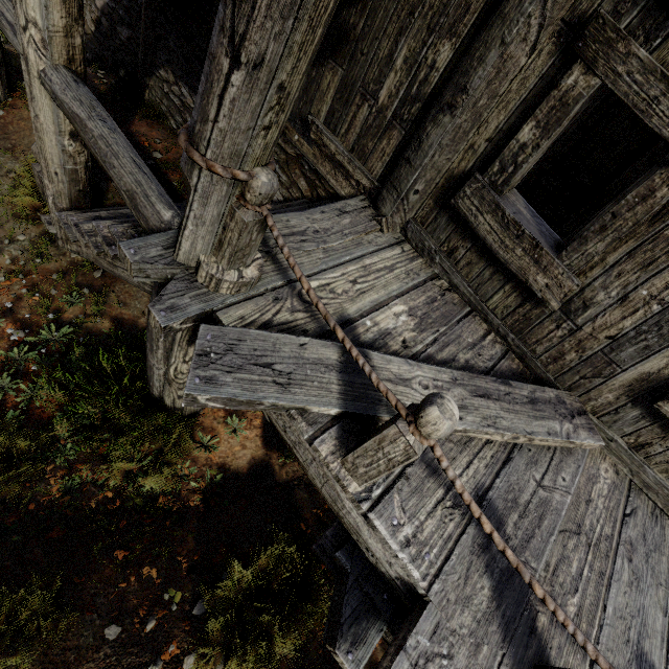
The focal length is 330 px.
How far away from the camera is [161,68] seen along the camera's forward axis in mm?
5246

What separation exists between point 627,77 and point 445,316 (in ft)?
6.64

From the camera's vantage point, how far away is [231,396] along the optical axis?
1.88 m

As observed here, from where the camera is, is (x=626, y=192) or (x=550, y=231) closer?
(x=626, y=192)

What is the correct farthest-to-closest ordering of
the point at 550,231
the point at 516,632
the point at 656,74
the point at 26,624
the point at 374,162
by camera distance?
1. the point at 374,162
2. the point at 550,231
3. the point at 26,624
4. the point at 656,74
5. the point at 516,632

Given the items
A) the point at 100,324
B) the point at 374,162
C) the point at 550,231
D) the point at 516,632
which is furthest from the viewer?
the point at 100,324

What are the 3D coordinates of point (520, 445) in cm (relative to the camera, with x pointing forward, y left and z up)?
(270, -150, -90)

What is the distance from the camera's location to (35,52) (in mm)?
2650

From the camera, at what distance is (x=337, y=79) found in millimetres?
3492

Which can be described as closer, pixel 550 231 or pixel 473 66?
pixel 473 66

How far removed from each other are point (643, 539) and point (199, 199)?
4.19 meters

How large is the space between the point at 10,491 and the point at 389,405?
3406 mm

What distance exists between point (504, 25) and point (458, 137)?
0.74m

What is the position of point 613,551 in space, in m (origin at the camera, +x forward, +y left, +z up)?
(2.54, -2.11, -1.65)

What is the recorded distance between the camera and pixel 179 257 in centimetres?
222

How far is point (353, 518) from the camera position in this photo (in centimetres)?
200

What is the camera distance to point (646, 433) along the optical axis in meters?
2.90

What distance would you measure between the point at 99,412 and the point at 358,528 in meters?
2.99

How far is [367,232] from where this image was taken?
11.0 feet

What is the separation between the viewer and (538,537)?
2.29 m

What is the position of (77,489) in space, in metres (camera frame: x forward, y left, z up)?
(3.22, 2.47, -1.49)

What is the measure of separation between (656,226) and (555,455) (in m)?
1.89

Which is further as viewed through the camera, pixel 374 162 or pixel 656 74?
pixel 374 162
